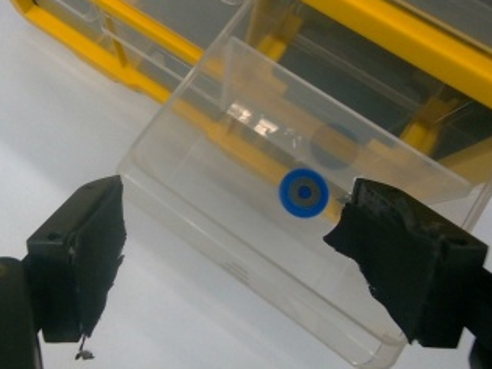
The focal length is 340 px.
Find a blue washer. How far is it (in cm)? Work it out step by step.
Position in the image: (303, 194)
Opposite edges: (286, 175), (320, 210)
Size in pixels = sqrt((320 - 286)^2 + (210 - 175)^2) = 49 px
Real size: about 2.7 cm
Depth = focal length * real size / size in pixels = 340 * 2.7 / 49 = 18.7 cm
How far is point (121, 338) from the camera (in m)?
0.297
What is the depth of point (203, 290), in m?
0.307
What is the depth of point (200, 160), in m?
0.335
